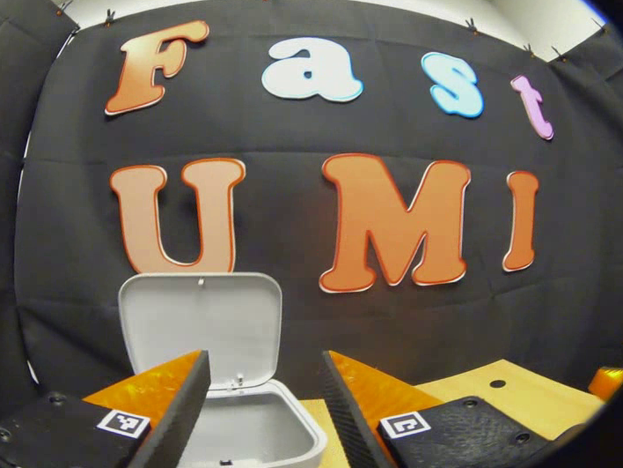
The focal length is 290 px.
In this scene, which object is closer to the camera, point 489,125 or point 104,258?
point 104,258

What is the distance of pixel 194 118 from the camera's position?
0.59m

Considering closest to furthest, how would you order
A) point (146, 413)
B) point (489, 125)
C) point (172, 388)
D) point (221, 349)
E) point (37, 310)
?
point (146, 413)
point (172, 388)
point (221, 349)
point (37, 310)
point (489, 125)

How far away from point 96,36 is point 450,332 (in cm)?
161.4

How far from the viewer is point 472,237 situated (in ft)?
2.15

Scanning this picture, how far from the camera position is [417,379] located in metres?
0.70

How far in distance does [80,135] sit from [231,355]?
74.6cm

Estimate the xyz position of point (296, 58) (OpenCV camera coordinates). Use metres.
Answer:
(-0.019, -0.539, 0.632)

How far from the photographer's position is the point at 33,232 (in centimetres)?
48.3

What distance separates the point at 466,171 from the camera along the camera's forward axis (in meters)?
0.64

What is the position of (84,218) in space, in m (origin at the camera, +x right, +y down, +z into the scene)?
(-0.566, -0.038, 0.541)

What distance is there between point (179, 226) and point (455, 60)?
101.3cm

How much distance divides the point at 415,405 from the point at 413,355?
710 millimetres

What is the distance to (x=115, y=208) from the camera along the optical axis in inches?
22.27

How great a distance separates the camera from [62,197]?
0.51m

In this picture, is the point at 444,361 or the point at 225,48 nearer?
the point at 225,48

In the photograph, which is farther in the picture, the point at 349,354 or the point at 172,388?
the point at 349,354

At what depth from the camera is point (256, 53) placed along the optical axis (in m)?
0.62

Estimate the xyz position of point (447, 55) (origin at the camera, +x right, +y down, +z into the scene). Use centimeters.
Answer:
(48.6, -63.6, 67.0)

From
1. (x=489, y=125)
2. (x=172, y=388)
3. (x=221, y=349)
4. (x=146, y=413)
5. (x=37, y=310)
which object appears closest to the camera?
(x=146, y=413)

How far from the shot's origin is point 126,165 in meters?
0.56

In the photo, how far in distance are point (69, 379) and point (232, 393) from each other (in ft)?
2.13

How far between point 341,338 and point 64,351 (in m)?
0.79
